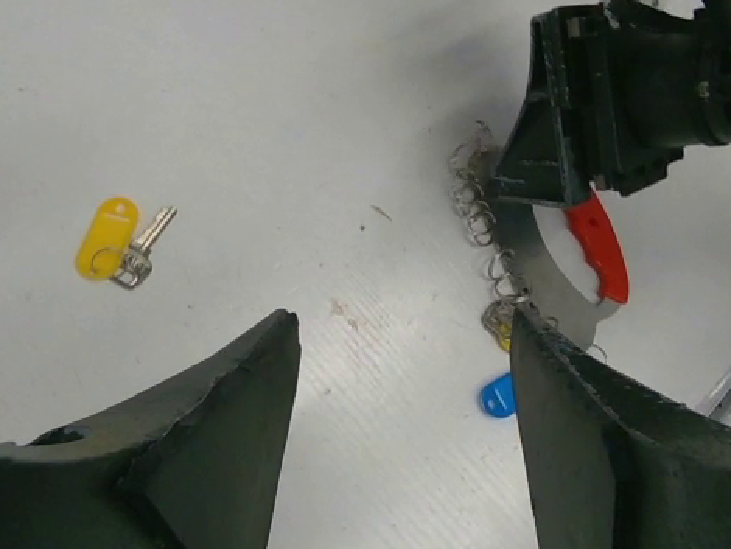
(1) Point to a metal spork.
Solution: I'd need a view that shows the metal spork, and this one doesn't.
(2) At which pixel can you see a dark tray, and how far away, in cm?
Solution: The camera can't see the dark tray from here.
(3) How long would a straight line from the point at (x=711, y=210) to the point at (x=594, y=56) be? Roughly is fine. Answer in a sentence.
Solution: The actual distance between the point at (x=711, y=210) and the point at (x=594, y=56) is close to 22 cm.
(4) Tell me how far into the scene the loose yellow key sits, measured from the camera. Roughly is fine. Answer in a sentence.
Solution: The depth of the loose yellow key is 34 cm.
